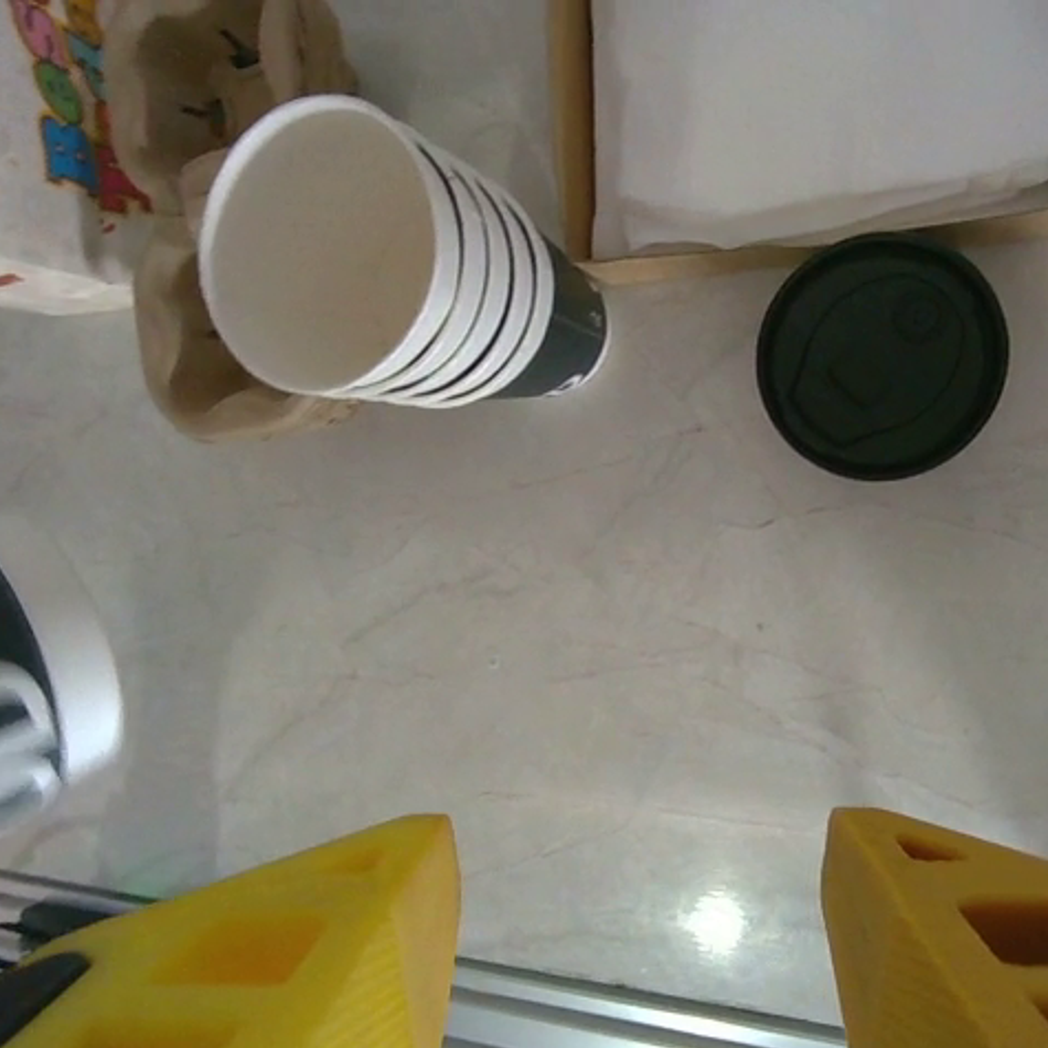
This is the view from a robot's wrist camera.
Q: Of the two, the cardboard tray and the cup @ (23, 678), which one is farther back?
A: The cardboard tray
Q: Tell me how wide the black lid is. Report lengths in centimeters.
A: 8.5 cm
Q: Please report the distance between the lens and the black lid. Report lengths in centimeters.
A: 30.1 cm
